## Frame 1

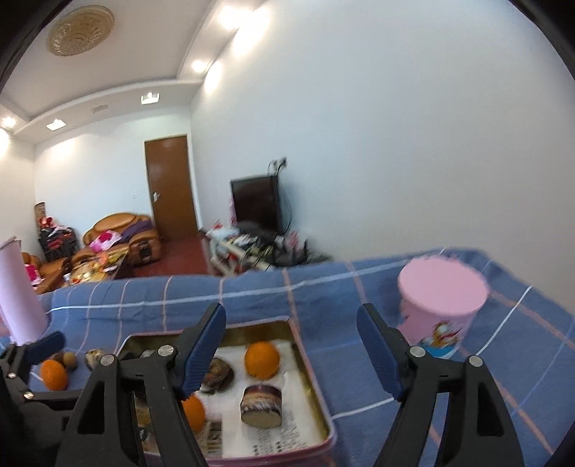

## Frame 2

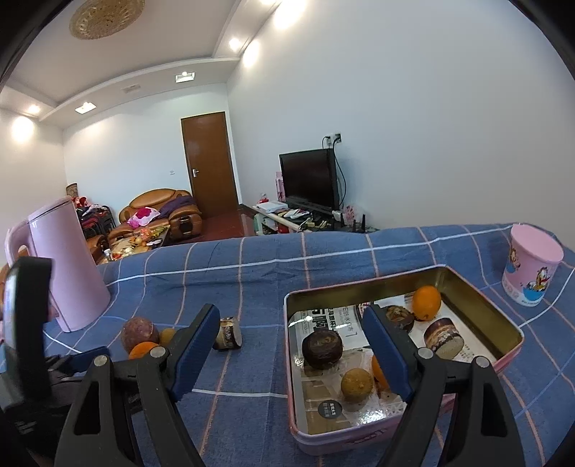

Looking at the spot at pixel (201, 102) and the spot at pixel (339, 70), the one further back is the spot at pixel (201, 102).
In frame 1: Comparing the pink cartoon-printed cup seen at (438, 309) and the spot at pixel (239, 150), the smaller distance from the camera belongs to the pink cartoon-printed cup seen at (438, 309).
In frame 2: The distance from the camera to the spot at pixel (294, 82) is 1.672 m.
